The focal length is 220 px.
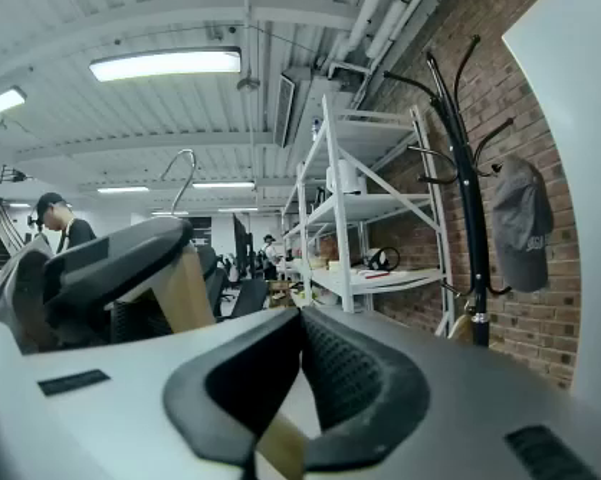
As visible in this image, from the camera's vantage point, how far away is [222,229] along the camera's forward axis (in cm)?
497.3

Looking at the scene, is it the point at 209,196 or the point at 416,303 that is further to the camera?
the point at 209,196

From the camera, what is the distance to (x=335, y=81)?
1.513 m

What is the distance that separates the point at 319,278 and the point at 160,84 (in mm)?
2423

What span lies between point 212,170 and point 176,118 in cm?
186.7

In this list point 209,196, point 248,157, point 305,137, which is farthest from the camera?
point 209,196

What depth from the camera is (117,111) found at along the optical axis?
1.932m

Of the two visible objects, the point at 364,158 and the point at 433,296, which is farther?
the point at 364,158

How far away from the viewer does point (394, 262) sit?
1.659m

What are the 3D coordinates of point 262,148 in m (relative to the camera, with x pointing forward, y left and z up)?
(3.329, 0.636, 1.492)

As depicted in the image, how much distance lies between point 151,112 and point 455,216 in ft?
10.762

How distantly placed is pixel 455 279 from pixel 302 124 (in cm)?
208.8

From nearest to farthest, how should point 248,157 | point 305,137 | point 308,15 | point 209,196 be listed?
point 308,15 < point 305,137 < point 248,157 < point 209,196

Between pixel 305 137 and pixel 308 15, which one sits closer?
pixel 308 15

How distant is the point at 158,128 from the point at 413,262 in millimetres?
3471

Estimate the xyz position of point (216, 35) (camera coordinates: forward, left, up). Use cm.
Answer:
(121.0, 69.4, 161.3)

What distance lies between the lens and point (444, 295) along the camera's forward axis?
42.11 inches

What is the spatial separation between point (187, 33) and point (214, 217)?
13.473ft

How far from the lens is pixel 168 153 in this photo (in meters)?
3.217

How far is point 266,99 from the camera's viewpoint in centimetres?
217.5

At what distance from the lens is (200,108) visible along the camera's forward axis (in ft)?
7.168

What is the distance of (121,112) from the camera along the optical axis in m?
1.985

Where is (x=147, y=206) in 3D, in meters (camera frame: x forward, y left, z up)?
(4.899, 3.962, 0.755)
